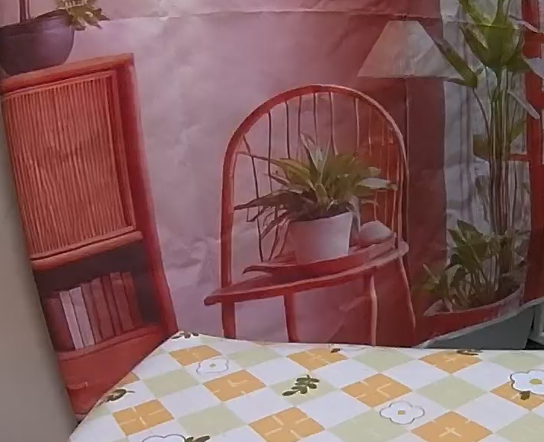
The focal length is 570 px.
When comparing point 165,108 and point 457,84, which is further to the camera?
point 457,84

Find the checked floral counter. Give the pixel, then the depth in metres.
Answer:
(438, 421), 0.498 metres

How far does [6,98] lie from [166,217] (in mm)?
334

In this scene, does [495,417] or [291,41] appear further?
[291,41]

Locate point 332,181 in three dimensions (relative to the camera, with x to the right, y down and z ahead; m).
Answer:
(0.114, -0.076, 1.082)

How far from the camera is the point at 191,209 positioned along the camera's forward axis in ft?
3.15

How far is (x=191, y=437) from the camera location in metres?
0.52

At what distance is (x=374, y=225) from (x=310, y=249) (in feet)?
0.51

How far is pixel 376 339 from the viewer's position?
1188 millimetres

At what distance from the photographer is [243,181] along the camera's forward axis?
1.00 metres

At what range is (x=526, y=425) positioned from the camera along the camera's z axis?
1.544 feet

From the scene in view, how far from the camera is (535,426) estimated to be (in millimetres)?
465

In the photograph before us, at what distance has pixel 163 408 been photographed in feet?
1.91

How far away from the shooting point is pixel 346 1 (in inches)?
40.47

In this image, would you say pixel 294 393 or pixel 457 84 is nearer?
pixel 294 393

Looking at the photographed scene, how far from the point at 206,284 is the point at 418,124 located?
54.3 centimetres

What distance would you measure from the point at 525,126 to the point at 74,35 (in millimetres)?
1036

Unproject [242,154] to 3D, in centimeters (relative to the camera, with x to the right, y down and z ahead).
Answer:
(-5.3, -11.7, 98.9)
